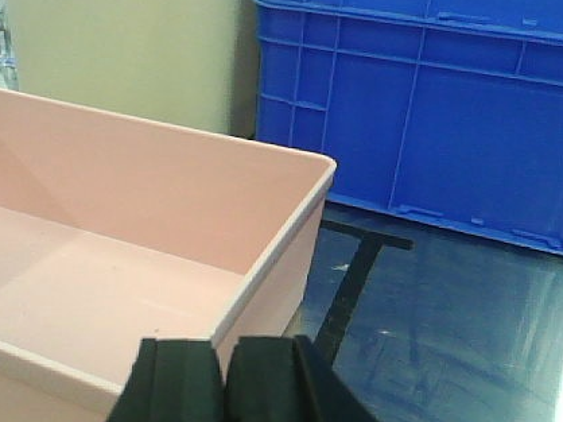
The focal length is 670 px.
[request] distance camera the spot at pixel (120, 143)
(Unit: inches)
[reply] 19 in or so.
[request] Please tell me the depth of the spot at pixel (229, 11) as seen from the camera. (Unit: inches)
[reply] Around 22 in.
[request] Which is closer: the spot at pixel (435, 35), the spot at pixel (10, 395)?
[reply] The spot at pixel (10, 395), I think.
